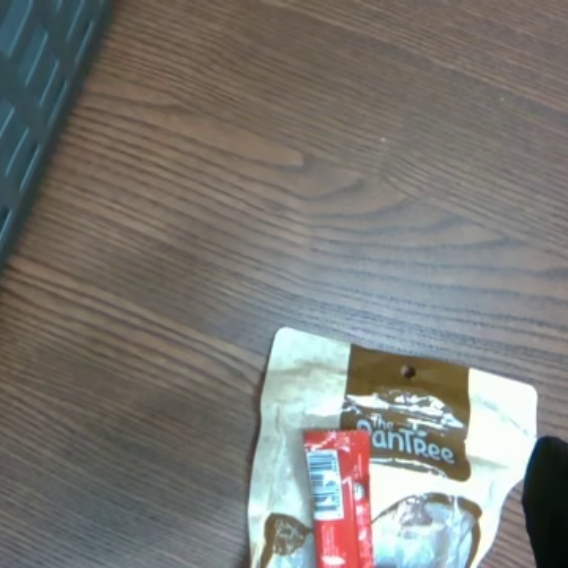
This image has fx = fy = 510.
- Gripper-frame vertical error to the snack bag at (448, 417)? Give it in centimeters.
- down by 11.4 cm
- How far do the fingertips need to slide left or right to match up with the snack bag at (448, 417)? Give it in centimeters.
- right by 11.1 cm
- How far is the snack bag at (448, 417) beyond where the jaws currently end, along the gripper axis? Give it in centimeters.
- roughly 14.7 cm
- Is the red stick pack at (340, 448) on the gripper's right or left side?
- right
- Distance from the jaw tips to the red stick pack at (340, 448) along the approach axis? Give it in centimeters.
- roughly 12.7 cm
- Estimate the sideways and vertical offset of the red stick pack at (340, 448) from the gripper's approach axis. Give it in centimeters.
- right by 4.9 cm / down by 11.7 cm
